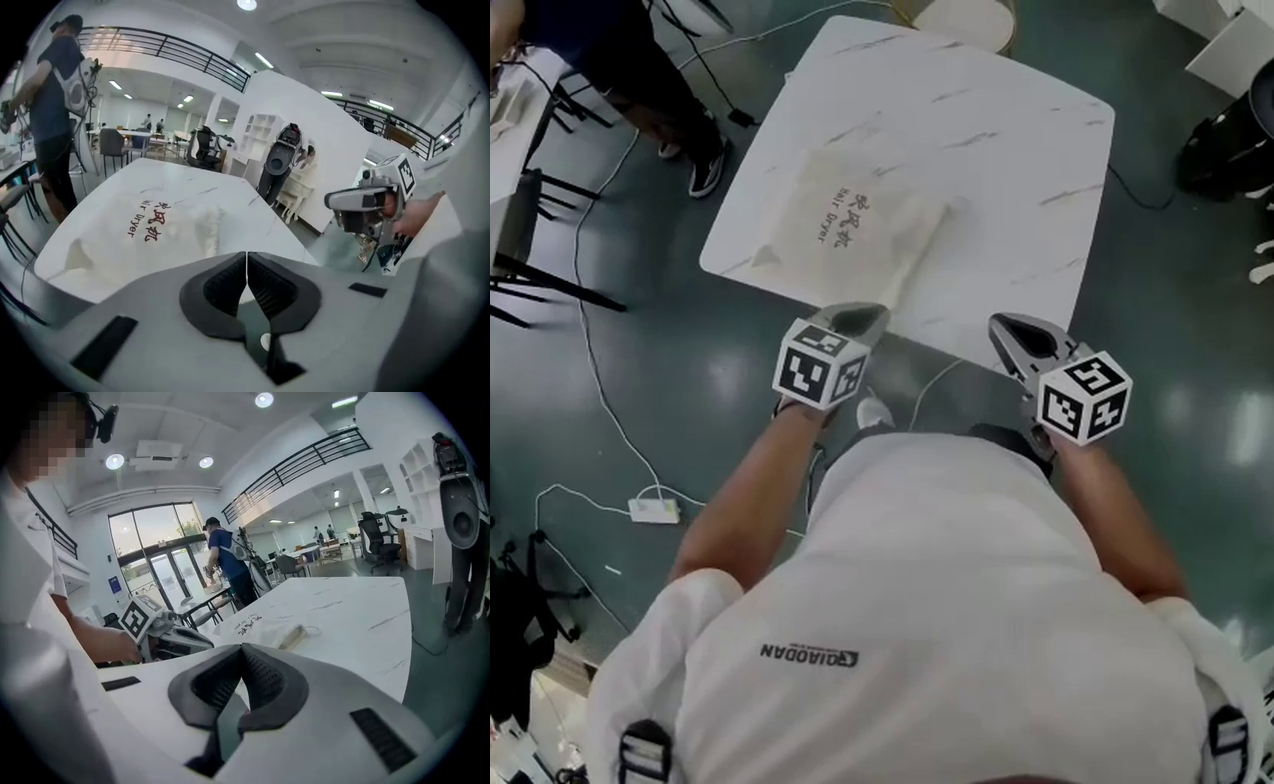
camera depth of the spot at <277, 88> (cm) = 247
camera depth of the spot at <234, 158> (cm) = 290
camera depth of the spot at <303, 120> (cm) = 212
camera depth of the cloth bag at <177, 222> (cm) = 21
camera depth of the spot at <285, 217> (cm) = 217
